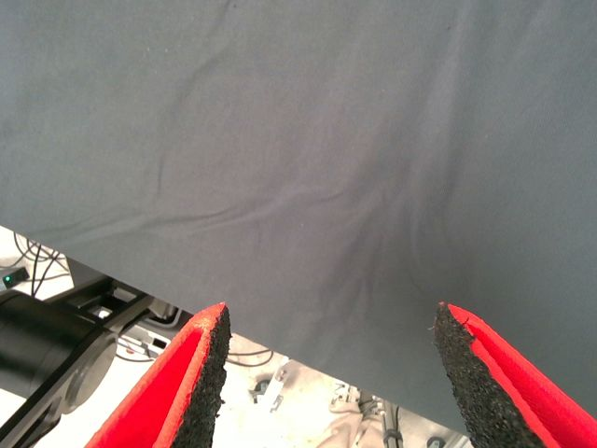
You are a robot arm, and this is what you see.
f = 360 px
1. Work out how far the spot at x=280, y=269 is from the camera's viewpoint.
10.6 inches
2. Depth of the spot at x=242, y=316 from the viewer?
11.2 inches
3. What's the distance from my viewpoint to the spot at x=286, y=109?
9.0 inches
